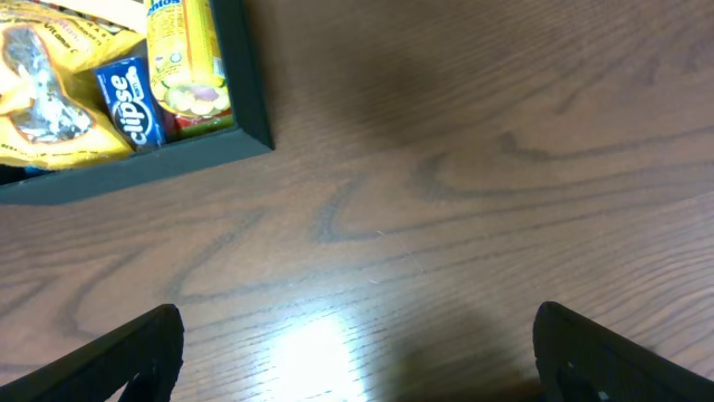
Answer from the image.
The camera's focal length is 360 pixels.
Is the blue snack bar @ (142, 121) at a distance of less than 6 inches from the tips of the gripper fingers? no
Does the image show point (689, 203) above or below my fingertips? above
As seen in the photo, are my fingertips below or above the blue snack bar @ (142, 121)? below
